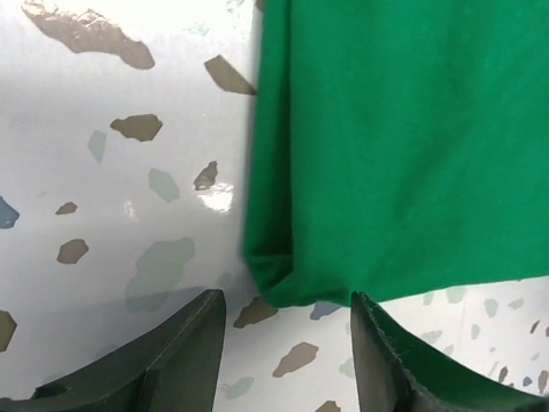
Which way to the green cloth at 446,88 from the tool tip, left or right?
Answer: right
What is the forward (approach-axis) distance from the jaw tips to the green cloth at 446,88? Roughly is fine. Don't use digits.
Answer: seventy-nine millimetres
